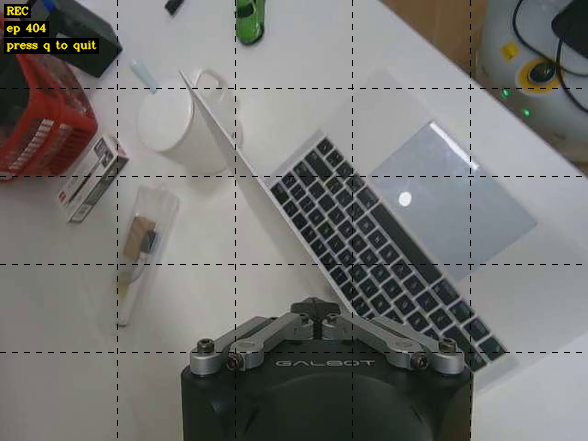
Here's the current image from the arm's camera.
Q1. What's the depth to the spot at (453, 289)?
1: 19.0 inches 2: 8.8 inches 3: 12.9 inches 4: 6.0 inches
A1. 3

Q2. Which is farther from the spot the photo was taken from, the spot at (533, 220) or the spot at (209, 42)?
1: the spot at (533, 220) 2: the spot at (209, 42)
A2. 2

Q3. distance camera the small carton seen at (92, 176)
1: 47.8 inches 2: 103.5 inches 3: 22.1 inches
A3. 3

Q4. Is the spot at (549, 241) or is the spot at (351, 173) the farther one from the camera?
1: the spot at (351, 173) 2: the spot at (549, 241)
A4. 1

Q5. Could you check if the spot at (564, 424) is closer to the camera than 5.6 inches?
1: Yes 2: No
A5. 2

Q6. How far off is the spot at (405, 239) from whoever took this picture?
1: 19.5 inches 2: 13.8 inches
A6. 2

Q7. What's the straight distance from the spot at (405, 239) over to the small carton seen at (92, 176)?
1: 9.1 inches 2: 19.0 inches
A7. 2

